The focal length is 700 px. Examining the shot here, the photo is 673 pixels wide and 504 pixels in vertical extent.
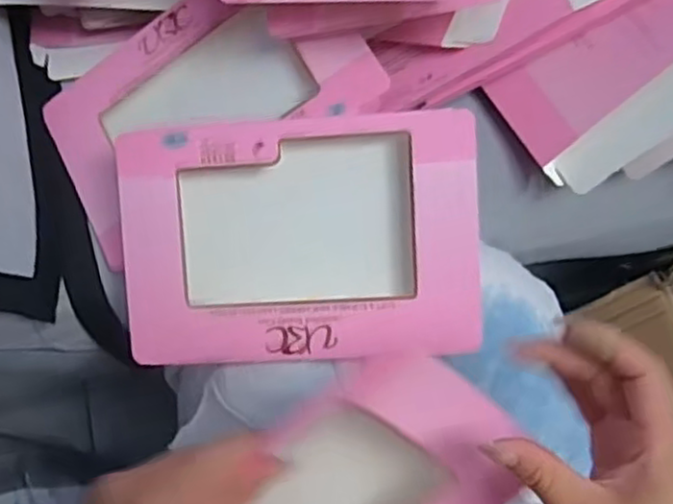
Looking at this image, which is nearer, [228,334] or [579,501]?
[579,501]

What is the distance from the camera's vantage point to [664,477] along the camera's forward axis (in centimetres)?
29.7

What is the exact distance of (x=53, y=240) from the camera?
1.623 ft

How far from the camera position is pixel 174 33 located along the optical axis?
0.53m

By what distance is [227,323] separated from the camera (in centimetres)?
47.2

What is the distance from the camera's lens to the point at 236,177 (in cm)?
46.5

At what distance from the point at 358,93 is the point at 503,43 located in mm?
103

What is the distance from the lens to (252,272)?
47.1cm

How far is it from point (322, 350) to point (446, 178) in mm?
140

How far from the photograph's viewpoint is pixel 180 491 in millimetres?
283

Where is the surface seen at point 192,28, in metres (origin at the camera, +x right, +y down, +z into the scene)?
(-0.107, -0.166, 0.524)

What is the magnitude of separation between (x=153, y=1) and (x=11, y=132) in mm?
154

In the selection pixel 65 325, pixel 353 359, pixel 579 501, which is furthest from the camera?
pixel 65 325

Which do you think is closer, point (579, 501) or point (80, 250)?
point (579, 501)

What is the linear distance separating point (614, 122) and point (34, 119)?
426 mm

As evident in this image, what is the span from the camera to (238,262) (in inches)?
18.51

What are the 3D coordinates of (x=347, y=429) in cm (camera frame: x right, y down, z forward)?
(0.6, 10.0, 39.0)

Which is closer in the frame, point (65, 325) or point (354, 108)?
point (354, 108)

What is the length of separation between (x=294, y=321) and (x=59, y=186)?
0.21 meters

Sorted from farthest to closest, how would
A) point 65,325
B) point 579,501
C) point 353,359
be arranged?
point 65,325
point 353,359
point 579,501

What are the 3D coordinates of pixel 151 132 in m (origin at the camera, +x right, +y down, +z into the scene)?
(-0.123, -0.080, 0.466)

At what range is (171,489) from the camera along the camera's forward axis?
0.28 m

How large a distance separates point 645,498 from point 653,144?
30.8cm
